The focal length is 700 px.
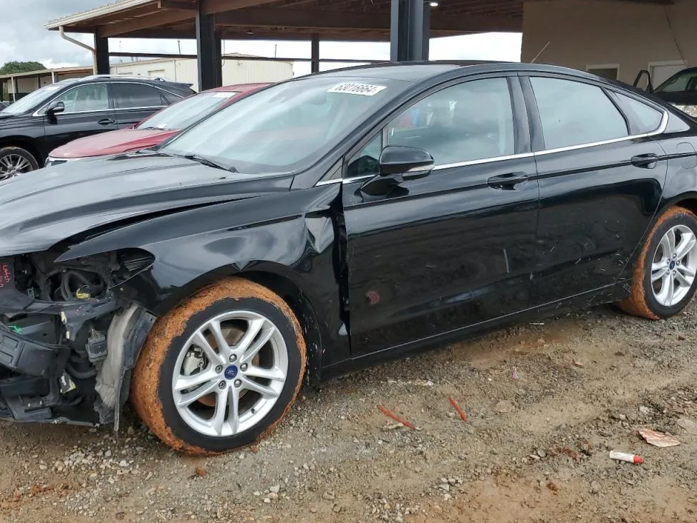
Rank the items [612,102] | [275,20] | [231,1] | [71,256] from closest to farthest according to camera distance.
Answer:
[71,256], [612,102], [231,1], [275,20]

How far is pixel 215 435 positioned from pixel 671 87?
42.4ft

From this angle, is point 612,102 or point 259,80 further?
point 259,80

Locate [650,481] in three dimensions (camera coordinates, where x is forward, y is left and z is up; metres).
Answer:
(3.00, -1.25, -0.91)

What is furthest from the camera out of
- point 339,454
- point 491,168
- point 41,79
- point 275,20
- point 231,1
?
point 41,79

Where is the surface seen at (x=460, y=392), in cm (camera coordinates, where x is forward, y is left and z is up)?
(375, -58, -69)

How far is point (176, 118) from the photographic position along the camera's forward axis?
8.03 m

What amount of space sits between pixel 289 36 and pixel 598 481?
23882 mm

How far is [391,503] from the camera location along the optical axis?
279cm

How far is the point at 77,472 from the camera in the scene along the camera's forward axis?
292cm

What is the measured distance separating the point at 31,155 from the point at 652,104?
8.36 metres

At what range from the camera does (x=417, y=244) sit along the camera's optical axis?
11.2ft

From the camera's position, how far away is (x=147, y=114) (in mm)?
10607

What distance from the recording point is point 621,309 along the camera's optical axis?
488 centimetres

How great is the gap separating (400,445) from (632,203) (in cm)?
221

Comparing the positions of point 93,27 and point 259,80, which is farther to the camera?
point 259,80

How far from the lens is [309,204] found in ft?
10.3

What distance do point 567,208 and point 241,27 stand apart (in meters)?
16.5

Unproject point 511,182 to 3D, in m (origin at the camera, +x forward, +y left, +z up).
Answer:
(3.75, -0.86, 0.42)

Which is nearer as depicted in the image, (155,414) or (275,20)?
(155,414)

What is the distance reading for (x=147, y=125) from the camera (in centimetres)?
811

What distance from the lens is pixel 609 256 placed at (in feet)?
14.2

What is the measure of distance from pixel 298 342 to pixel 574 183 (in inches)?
74.8
